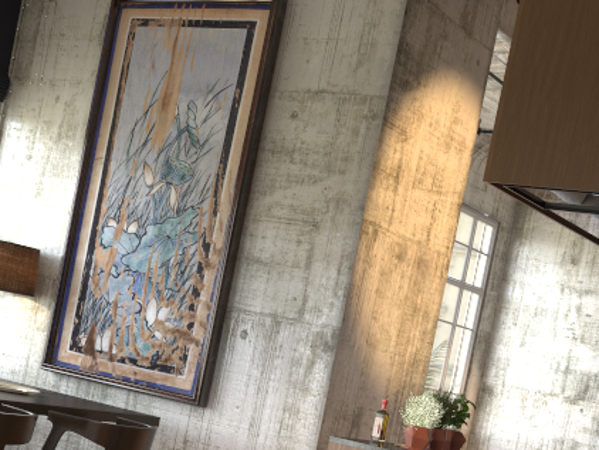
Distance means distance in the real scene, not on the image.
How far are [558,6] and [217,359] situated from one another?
448 cm

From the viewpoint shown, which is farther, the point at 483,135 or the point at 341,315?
the point at 483,135

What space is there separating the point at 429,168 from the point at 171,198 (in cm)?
198

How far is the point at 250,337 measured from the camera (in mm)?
9253

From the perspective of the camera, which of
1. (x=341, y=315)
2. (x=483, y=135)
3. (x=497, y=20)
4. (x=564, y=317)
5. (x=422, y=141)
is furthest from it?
(x=564, y=317)

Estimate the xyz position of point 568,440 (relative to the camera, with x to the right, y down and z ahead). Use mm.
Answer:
(4102, 3296, 19295)

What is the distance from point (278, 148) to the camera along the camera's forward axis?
945 cm

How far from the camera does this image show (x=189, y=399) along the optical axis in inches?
365

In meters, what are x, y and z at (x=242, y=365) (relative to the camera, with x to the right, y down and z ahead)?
(-0.42, 1.03, 9.24)

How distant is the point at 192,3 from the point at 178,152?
3.85 ft

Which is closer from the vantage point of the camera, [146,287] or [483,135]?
[146,287]

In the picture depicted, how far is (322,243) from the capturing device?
9091 mm

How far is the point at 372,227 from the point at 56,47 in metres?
3.46

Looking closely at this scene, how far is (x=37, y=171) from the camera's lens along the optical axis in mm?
10684

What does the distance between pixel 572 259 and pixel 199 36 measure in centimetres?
1126

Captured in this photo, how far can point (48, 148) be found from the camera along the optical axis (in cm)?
1066

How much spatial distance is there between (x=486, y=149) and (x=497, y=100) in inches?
109

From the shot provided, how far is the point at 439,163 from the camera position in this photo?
986 cm

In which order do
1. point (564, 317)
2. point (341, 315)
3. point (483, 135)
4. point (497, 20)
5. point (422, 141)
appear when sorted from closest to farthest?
1. point (341, 315)
2. point (422, 141)
3. point (497, 20)
4. point (483, 135)
5. point (564, 317)

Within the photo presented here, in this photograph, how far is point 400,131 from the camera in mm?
9277

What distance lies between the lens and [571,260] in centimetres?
1987

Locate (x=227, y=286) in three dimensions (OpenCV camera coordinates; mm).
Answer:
(-533, 453, 9372)

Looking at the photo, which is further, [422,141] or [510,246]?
[510,246]
